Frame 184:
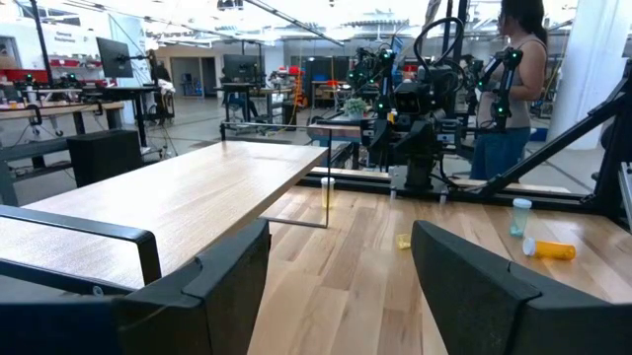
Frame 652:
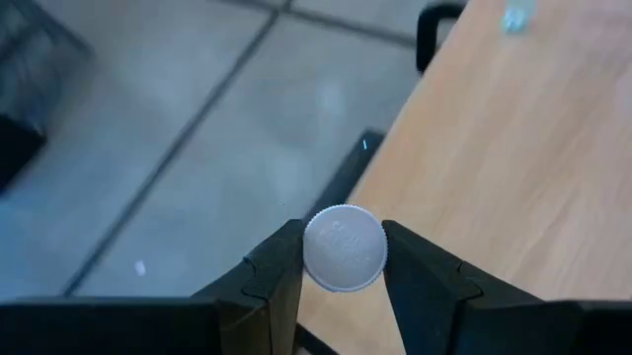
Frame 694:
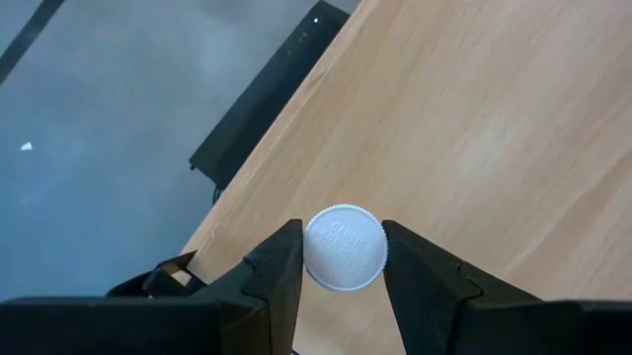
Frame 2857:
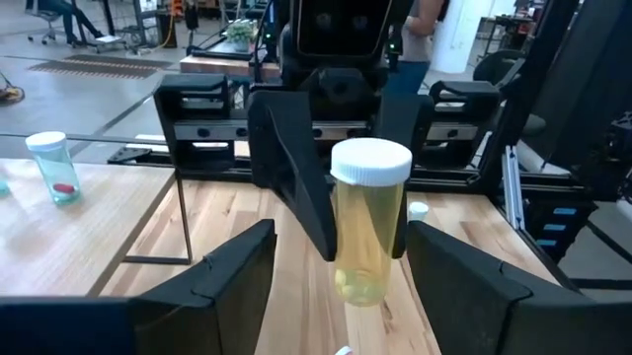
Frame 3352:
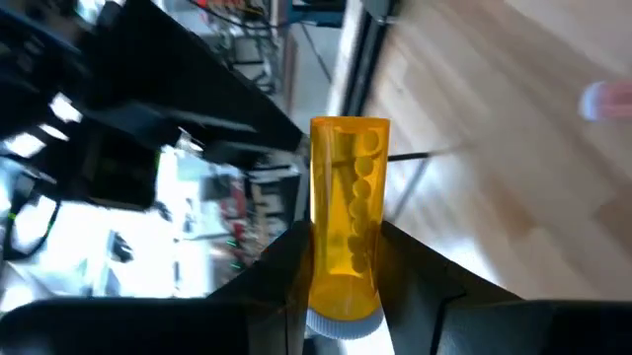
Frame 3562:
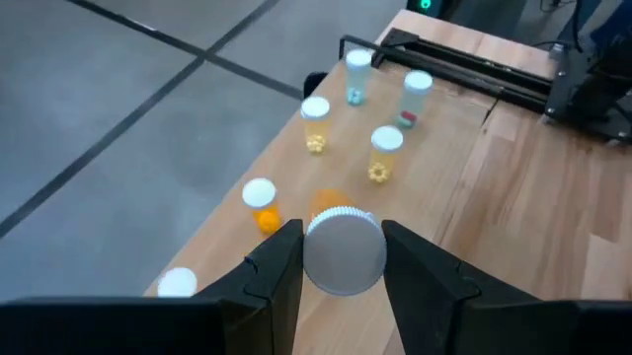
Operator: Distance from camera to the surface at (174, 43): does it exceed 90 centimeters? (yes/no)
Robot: Yes.
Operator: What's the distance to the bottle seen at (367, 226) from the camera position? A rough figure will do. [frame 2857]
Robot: Around 11 centimeters.
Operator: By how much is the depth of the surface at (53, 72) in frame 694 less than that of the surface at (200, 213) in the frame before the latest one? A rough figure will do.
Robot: 322 centimeters.
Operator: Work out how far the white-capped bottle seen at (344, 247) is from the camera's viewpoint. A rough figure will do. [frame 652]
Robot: Around 9 centimeters.
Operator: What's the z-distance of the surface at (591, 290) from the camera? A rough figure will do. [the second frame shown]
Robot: Around 20 centimeters.
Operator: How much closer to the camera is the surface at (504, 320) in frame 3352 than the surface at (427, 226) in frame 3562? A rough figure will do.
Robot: 25 centimeters.
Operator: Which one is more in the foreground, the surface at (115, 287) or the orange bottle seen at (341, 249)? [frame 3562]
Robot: The orange bottle seen at (341, 249).
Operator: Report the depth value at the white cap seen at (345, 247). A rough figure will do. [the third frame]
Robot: Around 9 centimeters.
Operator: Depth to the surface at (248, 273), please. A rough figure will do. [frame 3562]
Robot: Around 7 centimeters.
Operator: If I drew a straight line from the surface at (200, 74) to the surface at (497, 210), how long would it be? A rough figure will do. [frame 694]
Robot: Around 126 centimeters.
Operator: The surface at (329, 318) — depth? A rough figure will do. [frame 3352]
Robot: Around 9 centimeters.
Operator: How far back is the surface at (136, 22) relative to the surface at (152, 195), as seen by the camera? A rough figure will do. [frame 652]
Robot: Around 61 centimeters.
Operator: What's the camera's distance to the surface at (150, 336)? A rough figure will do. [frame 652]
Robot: Around 3 centimeters.
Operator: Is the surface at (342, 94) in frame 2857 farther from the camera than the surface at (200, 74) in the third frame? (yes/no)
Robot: No.
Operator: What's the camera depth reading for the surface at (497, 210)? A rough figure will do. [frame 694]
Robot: Around 15 centimeters.
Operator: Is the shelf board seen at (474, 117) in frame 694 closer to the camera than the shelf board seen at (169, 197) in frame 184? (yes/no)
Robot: Yes.
